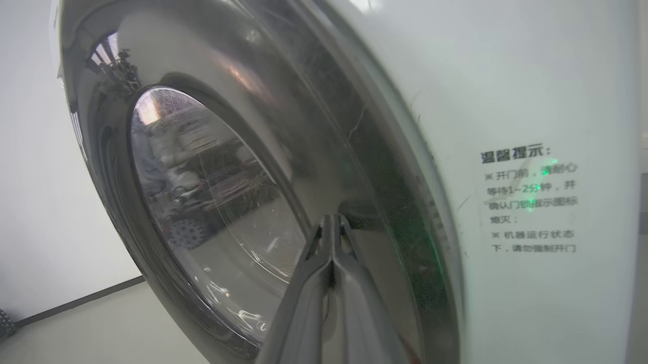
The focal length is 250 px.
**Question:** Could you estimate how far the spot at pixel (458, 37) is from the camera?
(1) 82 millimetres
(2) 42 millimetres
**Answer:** (1) 82 millimetres

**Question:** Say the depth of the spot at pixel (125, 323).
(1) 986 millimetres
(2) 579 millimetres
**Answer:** (1) 986 millimetres

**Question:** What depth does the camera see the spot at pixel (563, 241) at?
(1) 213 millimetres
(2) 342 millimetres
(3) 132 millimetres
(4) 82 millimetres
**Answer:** (4) 82 millimetres

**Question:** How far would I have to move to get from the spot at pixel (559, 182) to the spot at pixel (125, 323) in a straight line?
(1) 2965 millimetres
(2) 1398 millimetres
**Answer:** (2) 1398 millimetres

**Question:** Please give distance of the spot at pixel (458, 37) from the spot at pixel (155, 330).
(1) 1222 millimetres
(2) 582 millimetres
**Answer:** (1) 1222 millimetres

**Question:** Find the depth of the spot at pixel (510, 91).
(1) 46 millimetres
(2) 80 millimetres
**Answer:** (2) 80 millimetres

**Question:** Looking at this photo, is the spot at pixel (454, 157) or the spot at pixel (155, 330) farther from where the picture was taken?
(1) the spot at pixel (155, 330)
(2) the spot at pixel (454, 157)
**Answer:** (1) the spot at pixel (155, 330)

